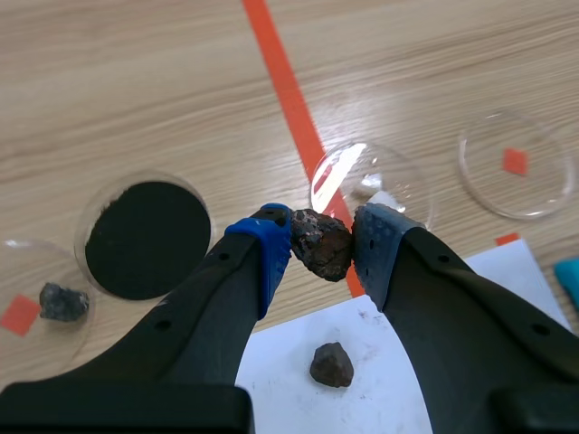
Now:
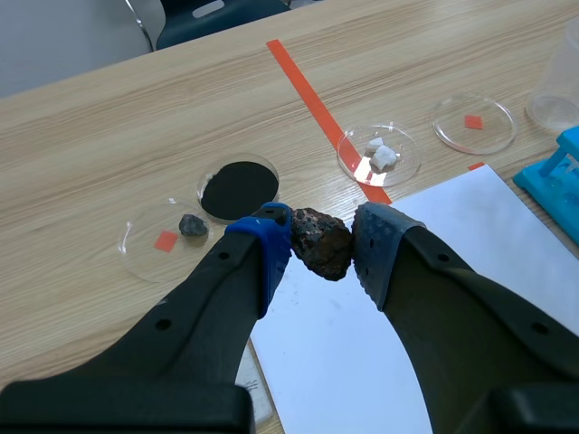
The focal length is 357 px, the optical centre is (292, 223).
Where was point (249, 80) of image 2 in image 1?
[192, 27]
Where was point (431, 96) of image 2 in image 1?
[461, 105]
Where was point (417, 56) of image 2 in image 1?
[452, 30]
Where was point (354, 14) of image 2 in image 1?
out of view
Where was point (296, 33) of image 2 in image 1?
out of view
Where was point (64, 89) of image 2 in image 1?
out of view
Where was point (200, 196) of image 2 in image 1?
[85, 238]
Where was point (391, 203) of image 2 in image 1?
hidden
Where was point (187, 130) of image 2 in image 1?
[81, 108]
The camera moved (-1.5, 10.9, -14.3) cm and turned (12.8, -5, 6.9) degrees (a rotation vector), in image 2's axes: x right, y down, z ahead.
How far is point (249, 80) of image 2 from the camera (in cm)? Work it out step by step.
Match in image 1: (192, 27)
Lens distortion: small
With the camera's turn undone = (192, 27) rotated by (-12.8, 5, -6.9) degrees = (216, 133)
Disparity in y = 133 − 80 = 53 px
Pixels from centre = 133 − 223 = -90 px
Depth = (focal length × move down − pixels from centre × move ahead) ÷ disparity = (357 × 10.9 − (-90) × (-14.3)) ÷ 53 = (3891.3 − 1287) ÷ 53 = 2604.3 ÷ 53 = 49.1 cm
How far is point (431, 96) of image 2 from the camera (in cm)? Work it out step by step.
Match in image 1: (461, 105)
Lens distortion: small
With the camera's turn undone = (461, 105) rotated by (-12.8, 5, -6.9) degrees = (480, 165)
Disparity in y = 165 − 96 = 69 px
Pixels from centre = 165 − 223 = -58 px
Depth = (focal length × move down − pixels from centre × move ahead) ÷ disparity = (357 × 10.9 − (-58) × (-14.3)) ÷ 69 = (3891.3 − 829.4) ÷ 69 = 3061.9 ÷ 69 = 44.4 cm
